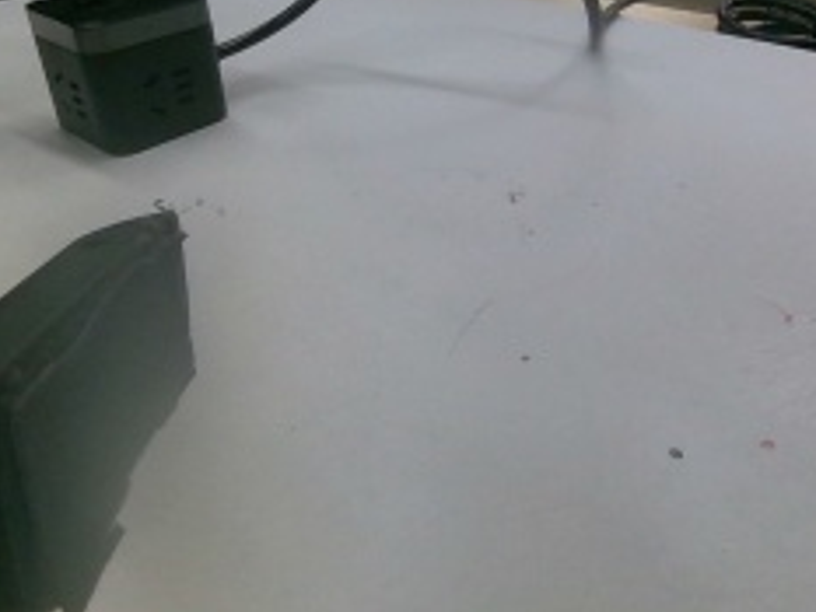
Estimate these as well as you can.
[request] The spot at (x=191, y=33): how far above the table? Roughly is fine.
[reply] It's 43 millimeters up.
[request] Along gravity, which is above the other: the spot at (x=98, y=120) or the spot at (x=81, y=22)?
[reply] The spot at (x=81, y=22) is higher.
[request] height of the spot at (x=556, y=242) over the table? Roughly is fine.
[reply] Its height is 0 millimeters.
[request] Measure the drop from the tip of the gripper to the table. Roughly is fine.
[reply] The tips are 79 millimeters up.
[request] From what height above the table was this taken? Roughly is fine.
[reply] It's 142 millimeters up.
